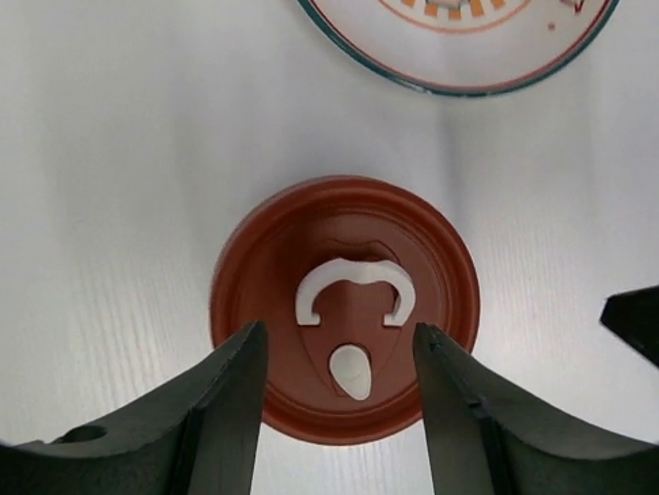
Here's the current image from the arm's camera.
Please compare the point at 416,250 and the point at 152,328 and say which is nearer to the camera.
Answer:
point at 416,250
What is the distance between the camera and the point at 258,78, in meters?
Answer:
0.27
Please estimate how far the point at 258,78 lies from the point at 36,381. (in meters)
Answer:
0.19
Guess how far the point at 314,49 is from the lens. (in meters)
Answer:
0.28
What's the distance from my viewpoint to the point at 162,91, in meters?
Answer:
0.27
